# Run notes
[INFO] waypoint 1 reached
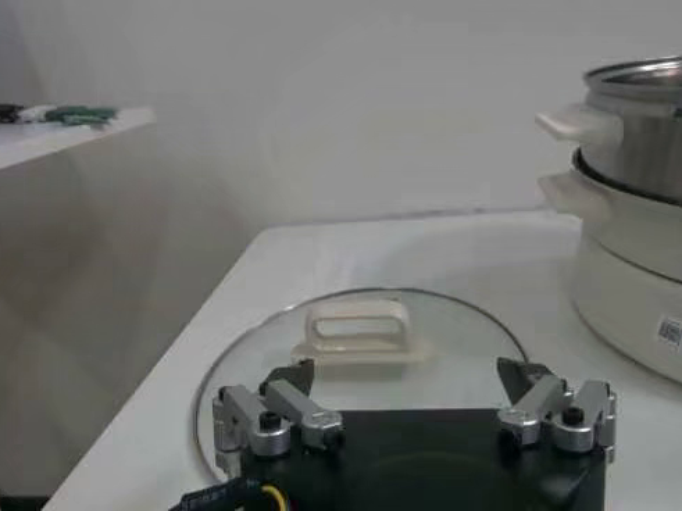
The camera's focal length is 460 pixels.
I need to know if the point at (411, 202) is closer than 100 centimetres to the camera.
yes

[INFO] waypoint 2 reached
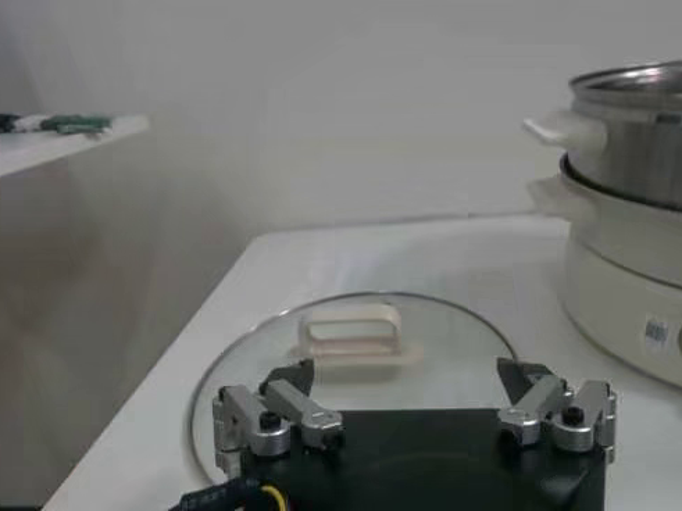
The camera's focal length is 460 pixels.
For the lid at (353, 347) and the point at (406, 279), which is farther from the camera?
point at (406, 279)

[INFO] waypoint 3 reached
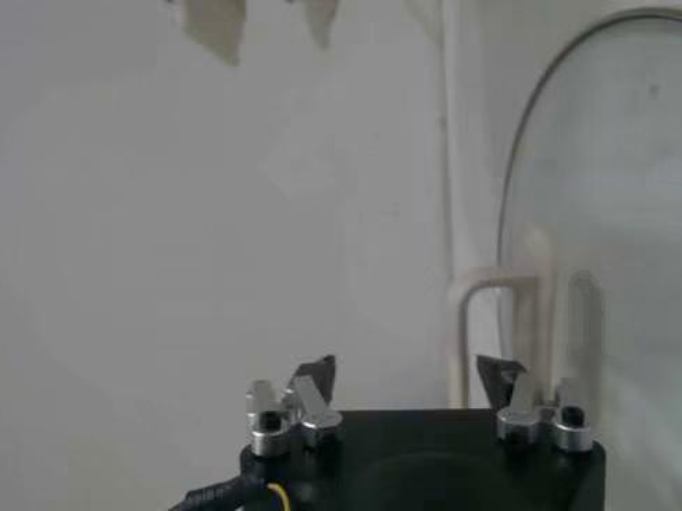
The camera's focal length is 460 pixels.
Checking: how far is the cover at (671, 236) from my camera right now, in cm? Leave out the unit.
14.9

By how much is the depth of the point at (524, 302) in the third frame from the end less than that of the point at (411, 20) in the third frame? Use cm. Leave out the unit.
7.6

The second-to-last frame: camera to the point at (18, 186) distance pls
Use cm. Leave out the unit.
81.6

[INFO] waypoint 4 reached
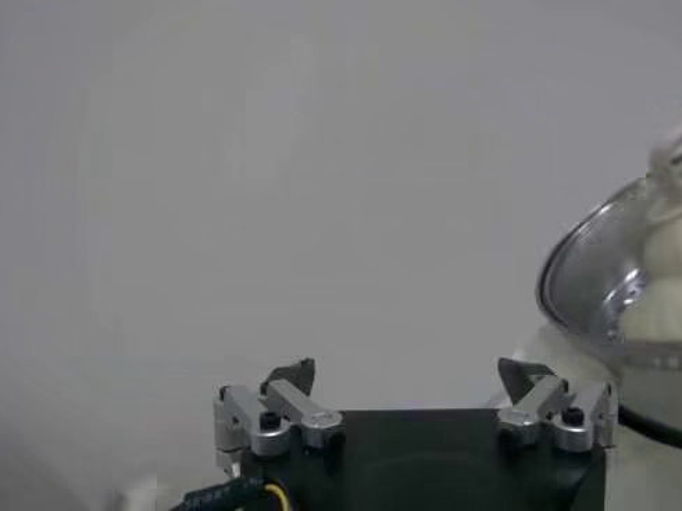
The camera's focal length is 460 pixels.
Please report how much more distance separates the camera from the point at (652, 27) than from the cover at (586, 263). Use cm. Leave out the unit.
14.3

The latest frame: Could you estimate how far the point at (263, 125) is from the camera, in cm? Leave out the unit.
57.8

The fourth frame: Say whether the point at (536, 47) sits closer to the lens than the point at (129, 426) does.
yes

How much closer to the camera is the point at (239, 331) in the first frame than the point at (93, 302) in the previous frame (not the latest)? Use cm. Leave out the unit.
11.3

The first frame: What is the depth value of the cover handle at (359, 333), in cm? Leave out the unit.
38.8

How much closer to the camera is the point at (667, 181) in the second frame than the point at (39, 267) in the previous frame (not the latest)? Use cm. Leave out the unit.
32.1

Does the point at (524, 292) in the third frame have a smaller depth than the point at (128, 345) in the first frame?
yes

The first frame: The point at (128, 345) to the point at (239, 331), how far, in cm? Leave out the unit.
55.0

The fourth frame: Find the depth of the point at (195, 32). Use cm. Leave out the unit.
55.7

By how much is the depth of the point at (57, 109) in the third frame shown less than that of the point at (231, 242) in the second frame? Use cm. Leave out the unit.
23.8

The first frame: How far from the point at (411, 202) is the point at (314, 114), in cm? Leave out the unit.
20.0

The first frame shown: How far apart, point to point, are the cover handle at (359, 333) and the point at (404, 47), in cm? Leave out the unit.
43.7

